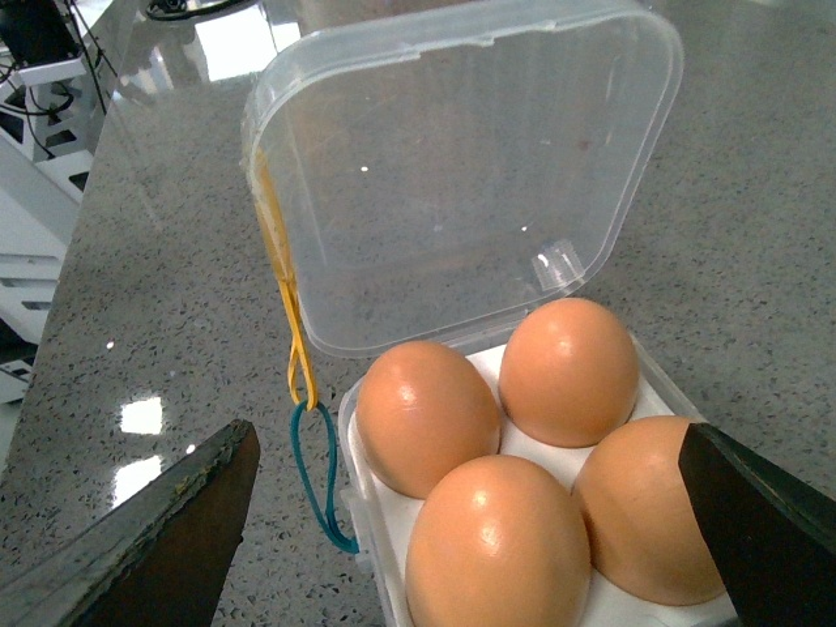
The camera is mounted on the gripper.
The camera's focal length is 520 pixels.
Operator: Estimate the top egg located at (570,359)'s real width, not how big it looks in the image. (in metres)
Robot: 0.04 metres
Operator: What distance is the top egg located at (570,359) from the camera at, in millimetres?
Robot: 145 millimetres
